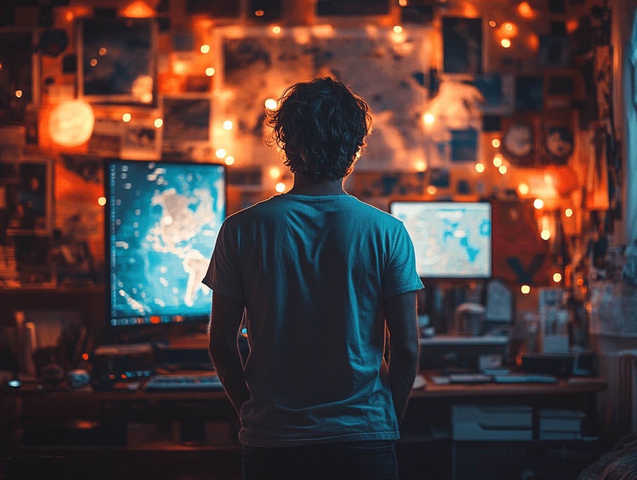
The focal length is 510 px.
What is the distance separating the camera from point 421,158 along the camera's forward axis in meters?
2.62

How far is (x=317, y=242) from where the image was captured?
1053mm

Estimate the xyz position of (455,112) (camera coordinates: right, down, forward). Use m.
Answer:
(0.69, -0.65, 2.61)

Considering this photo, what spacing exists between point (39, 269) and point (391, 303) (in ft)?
6.72

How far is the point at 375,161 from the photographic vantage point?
103 inches

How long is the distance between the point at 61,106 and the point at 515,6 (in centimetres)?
232

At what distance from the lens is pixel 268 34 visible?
2572 millimetres

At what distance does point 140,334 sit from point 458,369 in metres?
1.49

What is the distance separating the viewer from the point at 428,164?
8.61ft

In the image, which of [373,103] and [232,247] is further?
[373,103]

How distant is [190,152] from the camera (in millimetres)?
2574

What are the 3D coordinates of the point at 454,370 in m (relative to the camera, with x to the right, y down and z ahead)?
(0.59, 0.56, 2.23)

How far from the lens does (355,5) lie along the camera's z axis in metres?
2.59

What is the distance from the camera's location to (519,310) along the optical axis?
101 inches

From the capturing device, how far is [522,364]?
86.9 inches

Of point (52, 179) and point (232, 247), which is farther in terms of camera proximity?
point (52, 179)

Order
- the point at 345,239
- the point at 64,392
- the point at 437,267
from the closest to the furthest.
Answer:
1. the point at 345,239
2. the point at 64,392
3. the point at 437,267

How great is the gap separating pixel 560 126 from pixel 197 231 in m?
1.89

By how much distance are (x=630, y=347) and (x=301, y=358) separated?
175 centimetres

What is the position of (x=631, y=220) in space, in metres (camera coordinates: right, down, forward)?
(1.31, -0.08, 2.16)

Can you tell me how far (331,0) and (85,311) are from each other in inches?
76.8

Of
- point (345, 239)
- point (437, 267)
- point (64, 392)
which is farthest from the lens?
point (437, 267)

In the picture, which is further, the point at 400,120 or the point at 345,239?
the point at 400,120
